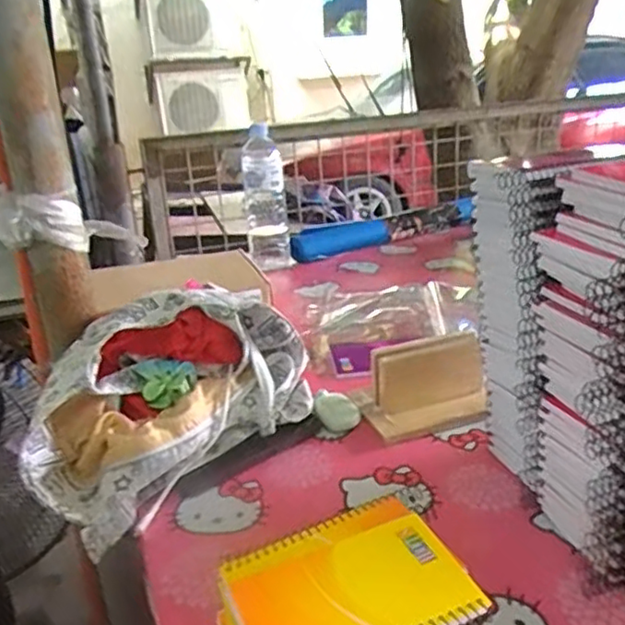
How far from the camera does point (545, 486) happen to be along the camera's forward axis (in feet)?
1.772

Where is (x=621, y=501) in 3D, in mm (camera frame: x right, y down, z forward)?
(221, 135, 459)

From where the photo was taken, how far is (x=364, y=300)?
1.013 meters

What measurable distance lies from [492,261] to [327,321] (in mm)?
412

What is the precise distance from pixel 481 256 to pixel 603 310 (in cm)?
17.8

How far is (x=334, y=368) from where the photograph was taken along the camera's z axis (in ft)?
2.635

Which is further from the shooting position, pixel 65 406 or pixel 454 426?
pixel 454 426

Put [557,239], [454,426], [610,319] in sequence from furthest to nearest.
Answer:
[454,426], [557,239], [610,319]

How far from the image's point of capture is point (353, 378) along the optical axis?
0.782 metres

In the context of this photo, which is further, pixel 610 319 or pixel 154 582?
pixel 154 582

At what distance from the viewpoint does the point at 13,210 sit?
634 mm

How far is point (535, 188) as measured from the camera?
19.04 inches

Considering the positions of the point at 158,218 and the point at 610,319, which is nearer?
the point at 610,319

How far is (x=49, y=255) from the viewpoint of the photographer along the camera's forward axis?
637 mm

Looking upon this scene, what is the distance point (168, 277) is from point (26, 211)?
0.439 meters

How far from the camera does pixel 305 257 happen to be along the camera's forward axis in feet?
4.063

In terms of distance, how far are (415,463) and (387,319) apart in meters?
0.362

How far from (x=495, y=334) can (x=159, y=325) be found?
338 mm

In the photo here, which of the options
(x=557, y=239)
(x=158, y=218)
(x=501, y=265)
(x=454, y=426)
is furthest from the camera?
(x=158, y=218)

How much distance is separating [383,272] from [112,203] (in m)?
0.518

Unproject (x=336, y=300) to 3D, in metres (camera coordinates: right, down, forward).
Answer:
(0.039, -0.020, 1.030)

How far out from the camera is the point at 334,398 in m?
0.703

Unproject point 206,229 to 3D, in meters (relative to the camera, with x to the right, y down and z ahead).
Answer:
(-0.228, -0.178, 1.374)
